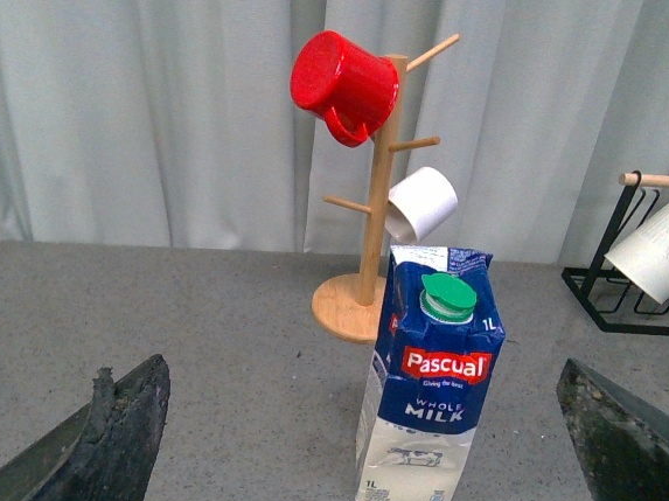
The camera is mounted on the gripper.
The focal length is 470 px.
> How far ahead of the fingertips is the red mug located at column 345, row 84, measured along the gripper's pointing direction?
33.1 cm
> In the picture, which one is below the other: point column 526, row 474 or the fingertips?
point column 526, row 474
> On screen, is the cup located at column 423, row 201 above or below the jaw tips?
above
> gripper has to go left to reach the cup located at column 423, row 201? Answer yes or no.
no
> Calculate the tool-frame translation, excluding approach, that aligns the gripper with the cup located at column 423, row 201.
10.5 cm right, 10.4 cm down
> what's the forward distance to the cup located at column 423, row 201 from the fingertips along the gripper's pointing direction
40.4 cm
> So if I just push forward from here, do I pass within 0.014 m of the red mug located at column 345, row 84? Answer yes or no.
no
